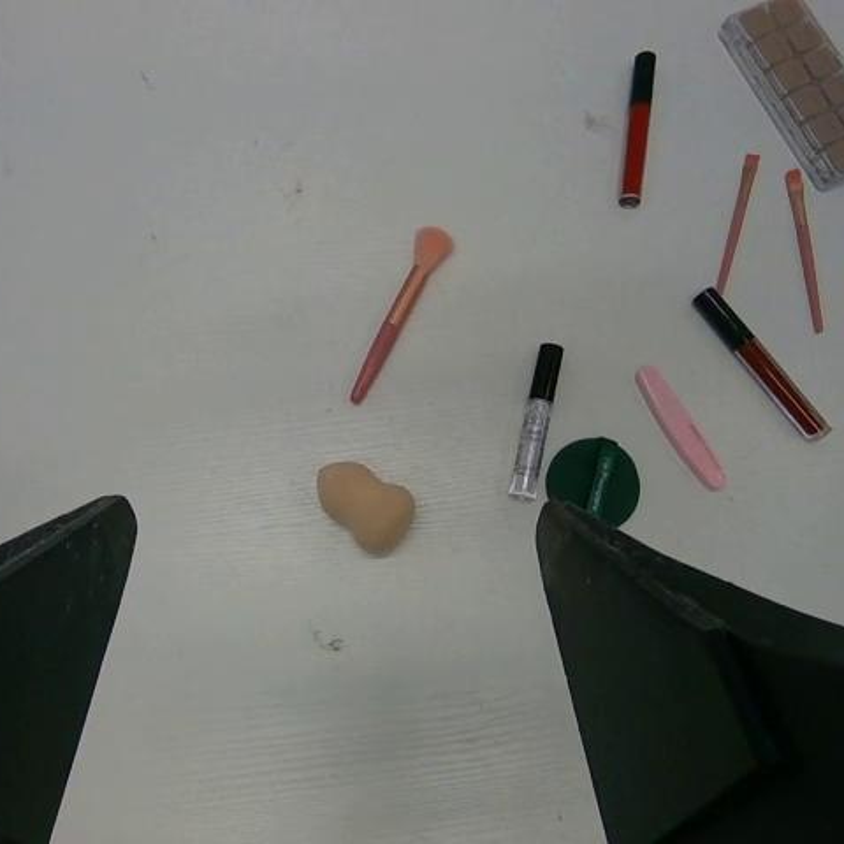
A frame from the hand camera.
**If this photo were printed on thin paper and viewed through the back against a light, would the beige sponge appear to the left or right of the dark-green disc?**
right

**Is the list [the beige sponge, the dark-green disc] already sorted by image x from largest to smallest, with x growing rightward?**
no

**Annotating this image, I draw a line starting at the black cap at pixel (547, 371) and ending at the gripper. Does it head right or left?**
left

